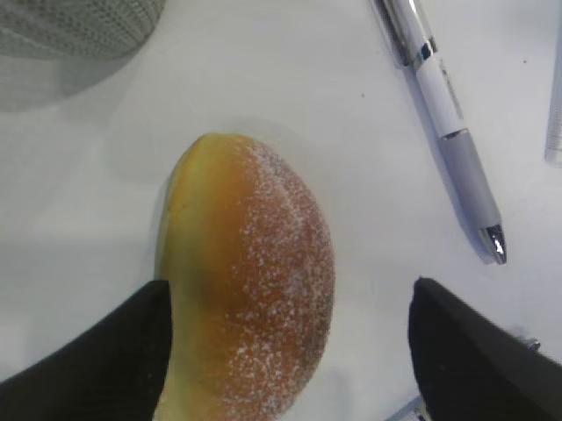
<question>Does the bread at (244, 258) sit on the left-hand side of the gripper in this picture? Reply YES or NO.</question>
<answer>YES</answer>
